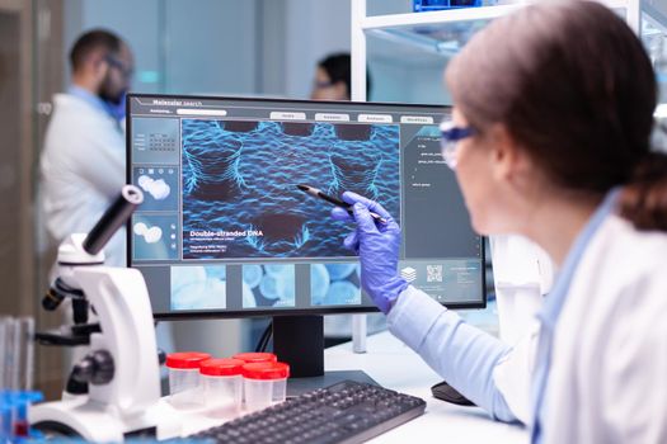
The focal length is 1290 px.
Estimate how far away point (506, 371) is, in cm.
179.8
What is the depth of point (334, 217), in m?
1.961
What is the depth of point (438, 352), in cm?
187.3
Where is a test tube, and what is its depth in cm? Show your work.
Pixel: (24, 353)
Endpoints: (24, 316), (24, 390)
Size in the image = 390 - 316 = 74 px
Real size ≈ 8.9 cm
Distance = focal length · real size / size in the image = 1290 · 8.9 / 74 = 155.1 cm
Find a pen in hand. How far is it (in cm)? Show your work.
Pixel: (336, 201)
Endpoints: (296, 185), (385, 222)
Size in the image = √((385 - 296)² + (222 - 185)²) = 96 px
Real size ≈ 14.5 cm
Distance = focal length · real size / size in the image = 1290 · 14.5 / 96 = 194.8 cm
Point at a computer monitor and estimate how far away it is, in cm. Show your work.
Pixel: (280, 228)
Endpoints: (127, 178), (470, 226)
Size in the image = √((470 - 127)² + (226 - 178)²) = 346 px
Real size ≈ 52.6 cm
Distance = focal length · real size / size in the image = 1290 · 52.6 / 346 = 196.1 cm
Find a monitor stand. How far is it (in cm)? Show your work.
Pixel: (306, 354)
Endpoints: (275, 316), (333, 383)
Size in the image = √((333 - 275)² + (383 - 316)²) = 89 px
Real size ≈ 13.9 cm
Distance = focal length · real size / size in the image = 1290 · 13.9 / 89 = 201.5 cm
